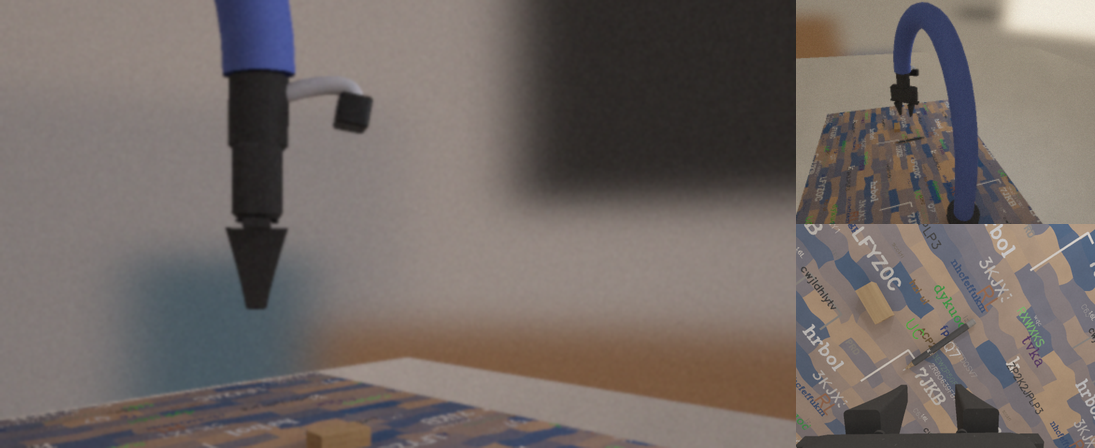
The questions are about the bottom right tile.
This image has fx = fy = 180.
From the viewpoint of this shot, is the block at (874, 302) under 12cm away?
no
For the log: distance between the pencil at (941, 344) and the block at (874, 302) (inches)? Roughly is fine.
4in
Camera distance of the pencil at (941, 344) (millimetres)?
254mm
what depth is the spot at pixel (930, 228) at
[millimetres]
236mm
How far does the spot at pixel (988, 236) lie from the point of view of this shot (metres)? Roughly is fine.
0.24m
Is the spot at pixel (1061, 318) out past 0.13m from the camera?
yes
